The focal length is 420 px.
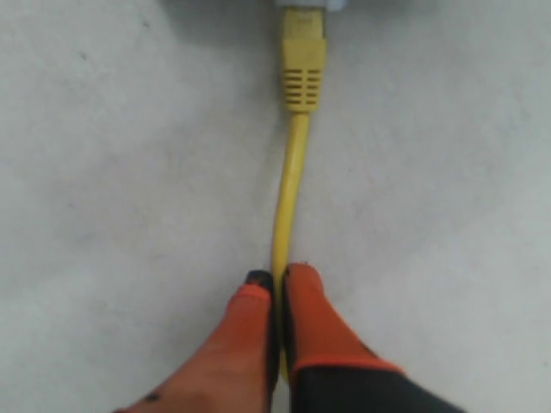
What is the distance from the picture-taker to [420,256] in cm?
14.8

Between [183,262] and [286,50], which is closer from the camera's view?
[286,50]

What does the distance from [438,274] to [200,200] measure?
88 millimetres

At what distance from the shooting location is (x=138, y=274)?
0.129m

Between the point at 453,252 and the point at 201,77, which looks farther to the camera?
the point at 453,252

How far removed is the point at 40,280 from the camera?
0.124m

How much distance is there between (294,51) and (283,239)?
0.055m

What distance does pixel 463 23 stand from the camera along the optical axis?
5.39 inches

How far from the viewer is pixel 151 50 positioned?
0.119m

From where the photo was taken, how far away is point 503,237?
15.4 cm

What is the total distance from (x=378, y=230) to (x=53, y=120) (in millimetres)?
104

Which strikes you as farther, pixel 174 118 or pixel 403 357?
pixel 403 357

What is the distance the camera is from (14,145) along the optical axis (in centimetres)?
11.7

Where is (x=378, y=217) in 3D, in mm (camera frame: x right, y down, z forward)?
(35, 10, 142)

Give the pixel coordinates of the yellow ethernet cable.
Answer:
[292, 171]

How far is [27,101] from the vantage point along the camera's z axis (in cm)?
11.5

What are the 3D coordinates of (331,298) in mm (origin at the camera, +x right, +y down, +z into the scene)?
(20, 38, 144)

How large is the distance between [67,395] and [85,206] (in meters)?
0.060
